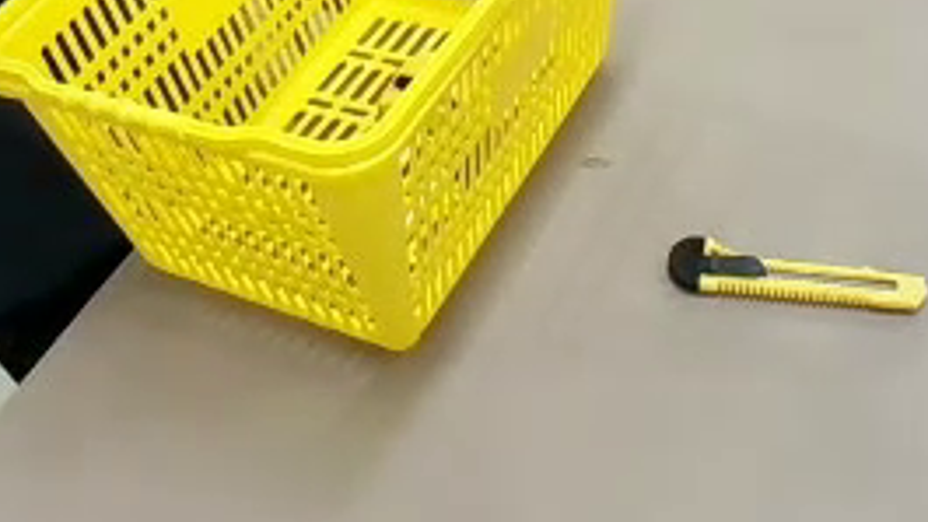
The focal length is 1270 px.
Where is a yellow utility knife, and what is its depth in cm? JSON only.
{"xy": [698, 264], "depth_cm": 70.3}
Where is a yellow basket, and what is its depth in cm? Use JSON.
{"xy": [302, 61], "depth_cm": 84.4}
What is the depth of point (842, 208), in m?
0.732
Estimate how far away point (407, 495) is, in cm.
63.5
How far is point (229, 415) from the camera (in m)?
0.678
